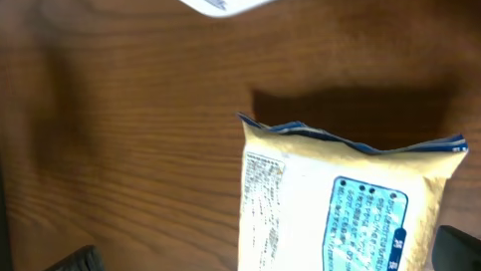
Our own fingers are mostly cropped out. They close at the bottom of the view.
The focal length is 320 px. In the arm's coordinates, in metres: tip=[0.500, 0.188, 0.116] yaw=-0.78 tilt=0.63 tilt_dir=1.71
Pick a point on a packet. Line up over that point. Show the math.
Packet: at (342, 196)
Going straight down, the gripper lands at: (330, 210)
Gap right in the picture ≈ 0.006 m
Gap up in the picture ≈ 0.007 m
Picture right, in the arm's axes = (cos(yaw), sin(yaw)) = (cos(-0.78), sin(-0.78)) = (0.711, -0.703)
Picture up, in the arm's axes = (-sin(yaw), cos(yaw)) = (0.703, 0.711)
Move = gap right × picture right + gap up × picture up = 0.006 × (0.711, -0.703) + 0.007 × (0.703, 0.711) = (0.009, 0.001) m
New position = tip + move = (0.500, 0.188) + (0.009, 0.001) = (0.509, 0.189) m
Length of the move = √(0.009² + 0.001²) = 0.009 m
Lined up before moving (within 0.02 m)? 0.009 < 0.02, so yes
